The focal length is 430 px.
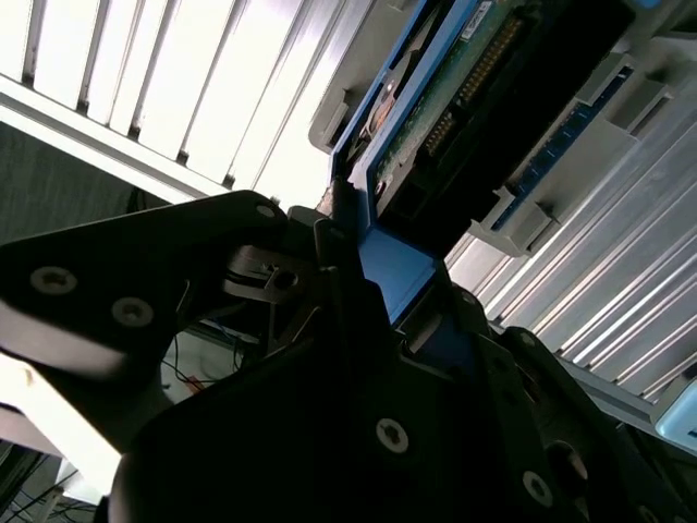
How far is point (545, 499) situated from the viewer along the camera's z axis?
0.215ft

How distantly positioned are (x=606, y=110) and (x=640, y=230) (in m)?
0.120

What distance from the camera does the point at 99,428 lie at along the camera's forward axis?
0.203ft

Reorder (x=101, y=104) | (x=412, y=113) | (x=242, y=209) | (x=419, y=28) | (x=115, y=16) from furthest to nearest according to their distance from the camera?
1. (x=101, y=104)
2. (x=115, y=16)
3. (x=419, y=28)
4. (x=412, y=113)
5. (x=242, y=209)

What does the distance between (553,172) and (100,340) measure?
334mm

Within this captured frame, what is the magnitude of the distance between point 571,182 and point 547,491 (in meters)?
0.313

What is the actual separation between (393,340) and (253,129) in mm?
277

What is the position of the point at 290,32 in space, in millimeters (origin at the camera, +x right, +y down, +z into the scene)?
(-39, -153, 289)

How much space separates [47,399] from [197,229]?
42mm

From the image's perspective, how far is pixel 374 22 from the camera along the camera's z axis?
28.0cm

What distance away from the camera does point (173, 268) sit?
84mm

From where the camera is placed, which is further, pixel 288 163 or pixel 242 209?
pixel 288 163

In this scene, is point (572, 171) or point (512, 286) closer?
point (572, 171)

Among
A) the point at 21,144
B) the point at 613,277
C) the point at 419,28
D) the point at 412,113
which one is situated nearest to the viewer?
the point at 412,113

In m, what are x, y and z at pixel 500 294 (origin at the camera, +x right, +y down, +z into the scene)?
(0.141, 0.033, 0.397)

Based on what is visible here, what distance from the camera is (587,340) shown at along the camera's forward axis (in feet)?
1.381

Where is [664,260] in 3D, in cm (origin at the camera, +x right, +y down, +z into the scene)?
(27.8, 0.2, 37.4)

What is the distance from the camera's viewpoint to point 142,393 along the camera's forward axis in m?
0.069

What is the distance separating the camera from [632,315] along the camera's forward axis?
40.5 cm

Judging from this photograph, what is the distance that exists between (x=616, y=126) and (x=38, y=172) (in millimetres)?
1330

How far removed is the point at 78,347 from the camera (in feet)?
0.207

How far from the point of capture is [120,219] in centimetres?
8.6

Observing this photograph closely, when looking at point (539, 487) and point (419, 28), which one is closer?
point (539, 487)
